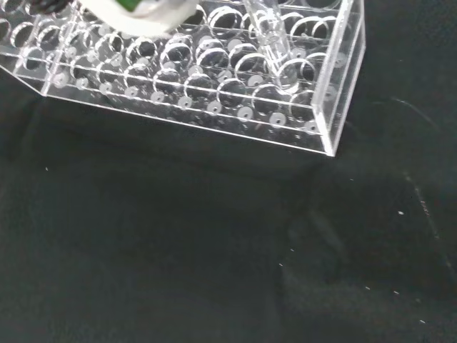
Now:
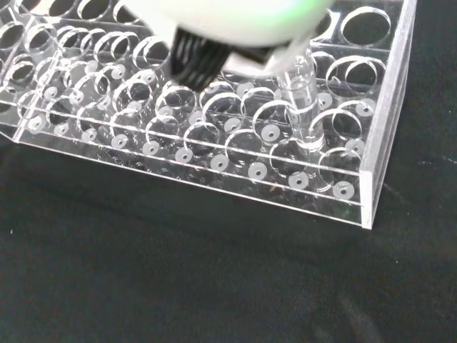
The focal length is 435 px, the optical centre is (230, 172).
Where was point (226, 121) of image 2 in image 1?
[219, 74]
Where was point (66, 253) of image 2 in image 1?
[93, 183]
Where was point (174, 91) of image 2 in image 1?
[175, 47]
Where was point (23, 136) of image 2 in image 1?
[50, 89]
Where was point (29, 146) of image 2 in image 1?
[55, 98]
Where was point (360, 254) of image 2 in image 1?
[324, 175]
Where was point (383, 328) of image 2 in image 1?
[338, 228]
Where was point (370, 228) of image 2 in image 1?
[333, 155]
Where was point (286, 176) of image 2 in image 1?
[267, 116]
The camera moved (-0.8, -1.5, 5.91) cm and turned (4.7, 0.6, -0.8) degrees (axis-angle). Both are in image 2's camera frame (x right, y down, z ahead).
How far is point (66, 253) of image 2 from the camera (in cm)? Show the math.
Match in image 1: (93, 183)
Lens distortion: small
With the camera's turn undone = (93, 183) rotated by (-4.7, -0.6, 0.8) degrees = (87, 217)
Shift in y = 217 - 253 = -36 px
Pixels from centre = 217 - 172 = 45 px
Depth = (focal length * move down - pixels from centre * move ahead) / shift = (435 * (-1.5) - 45 * 5.91) / (-36) = (-652.5 - 265.95) / (-36) = -918.45 / (-36) = 25.5 cm
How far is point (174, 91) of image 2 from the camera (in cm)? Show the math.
Match in image 1: (175, 47)
Lens distortion: small
With the camera's turn undone = (175, 47) rotated by (-4.7, -0.6, 0.8) degrees = (173, 84)
Shift in y = 84 - 91 = -7 px, too small to triangulate
Depth by eye ~ 25.5 cm
